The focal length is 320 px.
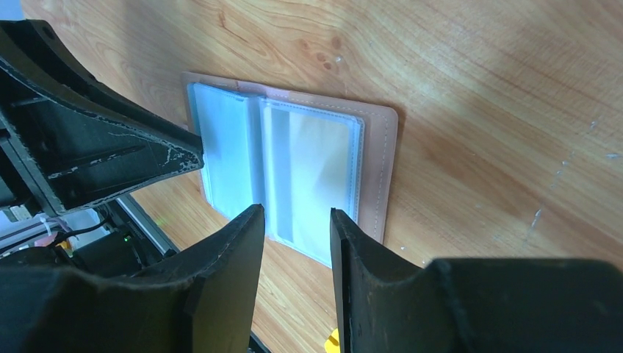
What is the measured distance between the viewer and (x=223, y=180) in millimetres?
216

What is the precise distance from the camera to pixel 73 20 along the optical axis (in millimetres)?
298

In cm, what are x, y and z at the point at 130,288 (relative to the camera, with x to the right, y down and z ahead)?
(-2.4, 1.6, 4.3)

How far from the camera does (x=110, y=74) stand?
0.29 metres

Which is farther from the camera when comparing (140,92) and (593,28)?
(140,92)

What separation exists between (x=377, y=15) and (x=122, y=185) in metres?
0.17

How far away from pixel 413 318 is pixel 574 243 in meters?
0.11

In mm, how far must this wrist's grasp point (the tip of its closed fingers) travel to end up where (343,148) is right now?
39

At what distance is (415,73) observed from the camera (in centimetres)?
12.6

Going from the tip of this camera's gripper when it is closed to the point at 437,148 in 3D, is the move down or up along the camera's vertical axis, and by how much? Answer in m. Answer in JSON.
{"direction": "up", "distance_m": 0.029}

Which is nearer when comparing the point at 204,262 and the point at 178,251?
the point at 204,262

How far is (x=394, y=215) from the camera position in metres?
0.16

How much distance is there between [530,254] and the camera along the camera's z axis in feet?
0.41

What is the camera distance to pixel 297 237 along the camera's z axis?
0.20m

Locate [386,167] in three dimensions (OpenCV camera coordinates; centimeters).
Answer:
(3.6, -0.3, 14.8)

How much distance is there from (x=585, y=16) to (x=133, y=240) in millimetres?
443

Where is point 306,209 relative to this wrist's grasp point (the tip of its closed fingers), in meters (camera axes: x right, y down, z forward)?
(0.005, 0.002, 0.035)

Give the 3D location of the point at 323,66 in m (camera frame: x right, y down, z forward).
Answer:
(0.007, -0.052, 0.150)

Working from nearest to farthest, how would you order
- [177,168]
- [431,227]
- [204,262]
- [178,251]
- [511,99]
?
[204,262]
[511,99]
[431,227]
[177,168]
[178,251]

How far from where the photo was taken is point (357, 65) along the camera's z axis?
0.14 m

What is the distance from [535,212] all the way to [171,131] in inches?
7.97

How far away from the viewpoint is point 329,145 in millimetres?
160

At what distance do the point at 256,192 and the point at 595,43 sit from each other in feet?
0.55

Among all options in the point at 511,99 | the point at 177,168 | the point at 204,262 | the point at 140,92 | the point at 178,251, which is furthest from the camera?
the point at 178,251

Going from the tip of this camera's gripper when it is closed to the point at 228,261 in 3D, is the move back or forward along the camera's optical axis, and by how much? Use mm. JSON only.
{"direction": "back", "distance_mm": 62}

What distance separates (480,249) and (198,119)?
0.18 metres

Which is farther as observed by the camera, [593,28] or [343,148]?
[343,148]
